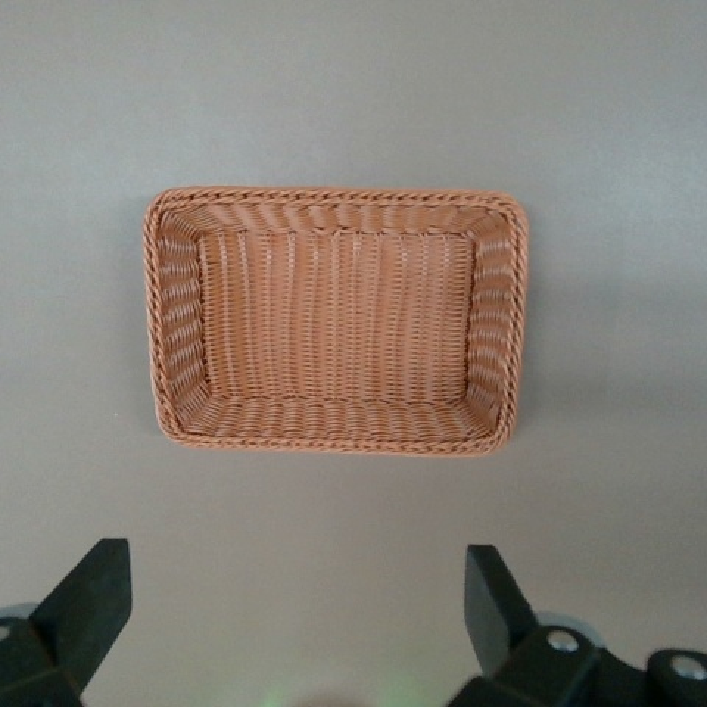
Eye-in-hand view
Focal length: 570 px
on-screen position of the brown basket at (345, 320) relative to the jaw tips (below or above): above
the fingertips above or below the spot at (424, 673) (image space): above
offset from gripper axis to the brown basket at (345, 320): right 2.1 cm, up 6.5 cm
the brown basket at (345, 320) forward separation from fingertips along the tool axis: 42.8 cm
